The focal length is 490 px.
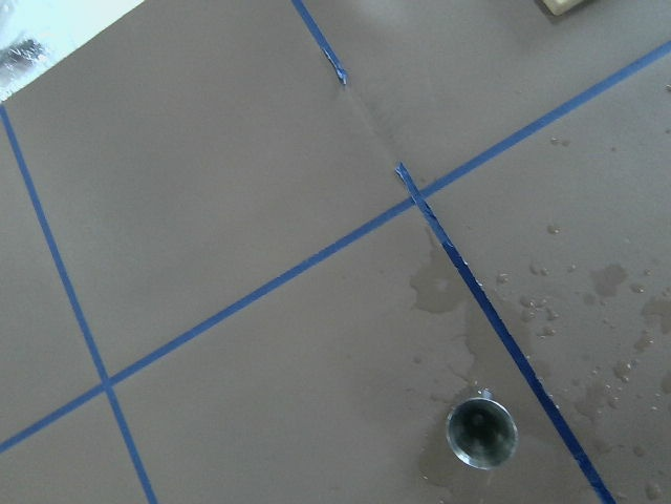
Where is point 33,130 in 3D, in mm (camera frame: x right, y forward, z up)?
(-389, 624, 159)

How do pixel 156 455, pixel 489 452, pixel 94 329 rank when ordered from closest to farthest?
pixel 489 452 < pixel 156 455 < pixel 94 329

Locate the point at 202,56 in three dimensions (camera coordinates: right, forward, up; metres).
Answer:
(-0.159, 0.582, 0.237)

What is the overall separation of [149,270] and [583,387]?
0.462 meters

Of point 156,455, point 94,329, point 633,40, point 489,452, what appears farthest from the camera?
point 94,329

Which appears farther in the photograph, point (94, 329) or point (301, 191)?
point (94, 329)

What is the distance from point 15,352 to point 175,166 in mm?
296

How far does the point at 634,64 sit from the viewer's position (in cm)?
46.7

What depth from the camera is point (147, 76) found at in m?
0.596

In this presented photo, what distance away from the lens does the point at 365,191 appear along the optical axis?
0.511 meters

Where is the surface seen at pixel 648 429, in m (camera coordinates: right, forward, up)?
(0.270, 0.419, -0.151)

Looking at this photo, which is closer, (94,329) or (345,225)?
(345,225)

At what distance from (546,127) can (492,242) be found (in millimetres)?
125

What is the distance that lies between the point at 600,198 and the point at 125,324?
1.685 feet

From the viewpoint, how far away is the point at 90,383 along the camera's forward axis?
55.3 centimetres

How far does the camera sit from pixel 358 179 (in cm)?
51.5

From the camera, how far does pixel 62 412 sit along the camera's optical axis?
21.88 inches

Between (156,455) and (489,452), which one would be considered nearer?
(489,452)

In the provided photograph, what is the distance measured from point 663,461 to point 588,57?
1.239 ft

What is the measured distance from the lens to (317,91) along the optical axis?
0.541 meters

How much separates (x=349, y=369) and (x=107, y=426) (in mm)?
283

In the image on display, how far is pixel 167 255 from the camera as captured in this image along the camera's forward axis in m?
0.554

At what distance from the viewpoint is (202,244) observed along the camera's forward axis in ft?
1.789
